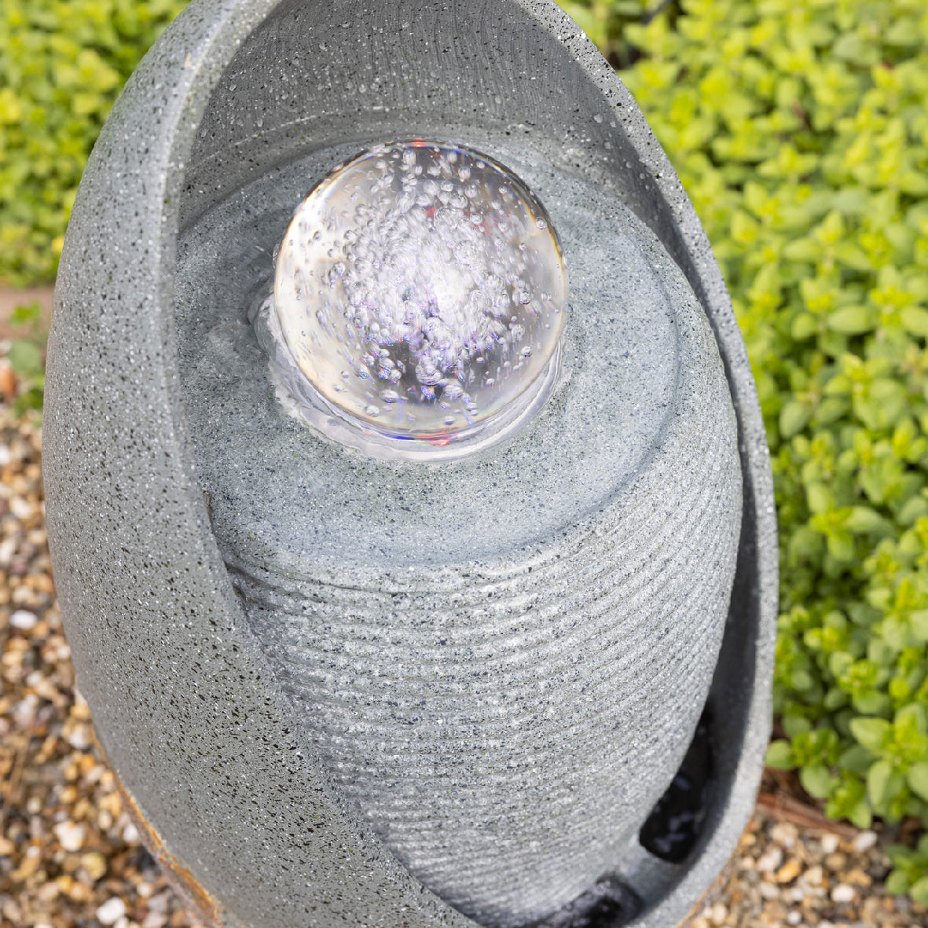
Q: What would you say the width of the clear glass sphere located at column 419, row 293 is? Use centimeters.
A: 10.0 cm
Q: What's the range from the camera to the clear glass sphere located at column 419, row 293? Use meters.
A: 0.539 m
